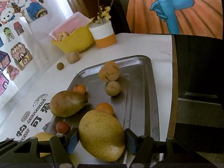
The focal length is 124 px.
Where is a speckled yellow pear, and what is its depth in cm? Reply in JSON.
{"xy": [102, 136], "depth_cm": 11.3}
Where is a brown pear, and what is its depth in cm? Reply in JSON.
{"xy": [67, 105], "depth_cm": 21.6}
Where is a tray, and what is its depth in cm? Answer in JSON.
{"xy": [140, 94], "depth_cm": 21.1}
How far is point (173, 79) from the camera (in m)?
0.22
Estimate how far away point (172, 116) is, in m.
0.17
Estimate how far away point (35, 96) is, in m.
0.38
